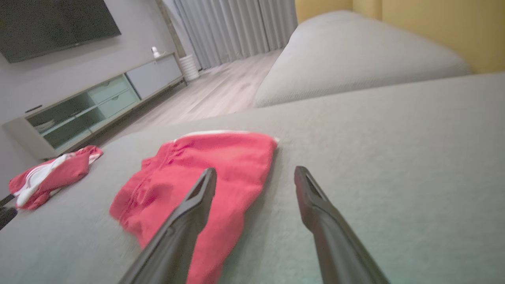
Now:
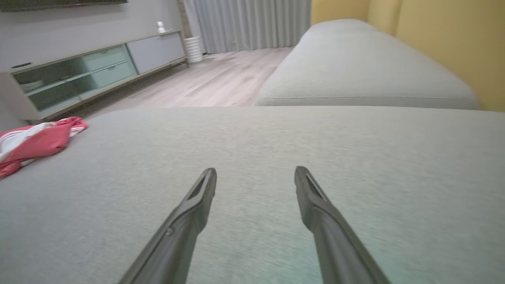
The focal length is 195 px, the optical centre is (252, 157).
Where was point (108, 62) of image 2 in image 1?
[111, 92]
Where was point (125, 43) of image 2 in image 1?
[125, 73]
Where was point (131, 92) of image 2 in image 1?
[136, 118]
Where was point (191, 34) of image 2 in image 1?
[184, 54]
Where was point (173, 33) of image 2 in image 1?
[167, 55]
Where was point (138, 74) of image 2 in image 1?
[140, 99]
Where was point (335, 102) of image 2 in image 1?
[328, 93]
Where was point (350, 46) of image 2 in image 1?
[337, 37]
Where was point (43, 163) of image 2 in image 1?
[68, 191]
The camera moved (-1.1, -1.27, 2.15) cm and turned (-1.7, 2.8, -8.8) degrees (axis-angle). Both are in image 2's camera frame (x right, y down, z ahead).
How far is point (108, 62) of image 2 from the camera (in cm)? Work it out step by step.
In image 1: (111, 92)
Lens distortion: small
Without the rotation = (111, 92) rotated by (1.7, -2.8, 8.8) degrees = (107, 60)
Parallax in y = 60 − 62 = -2 px, too small to triangulate
Estimated depth ≈ 180.2 cm
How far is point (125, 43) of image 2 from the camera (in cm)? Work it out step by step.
In image 1: (125, 73)
Lens distortion: small
Without the rotation = (125, 73) rotated by (1.7, -2.8, 8.8) degrees = (125, 43)
Parallax in x = 125 − 125 = 0 px, too small to triangulate
Estimated depth ≈ 192.3 cm
